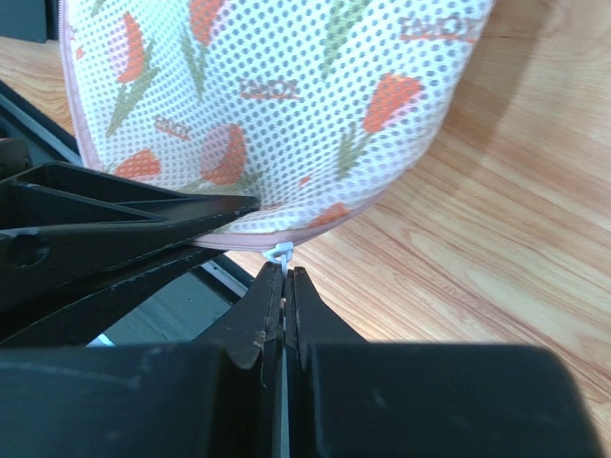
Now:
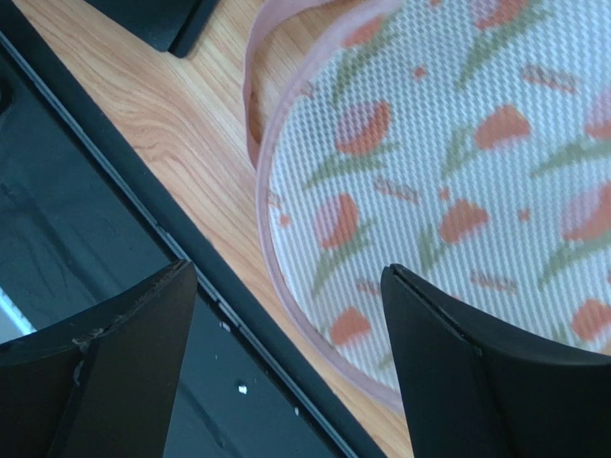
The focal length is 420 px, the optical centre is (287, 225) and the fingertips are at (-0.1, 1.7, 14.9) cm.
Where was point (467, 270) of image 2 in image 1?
[236, 84]
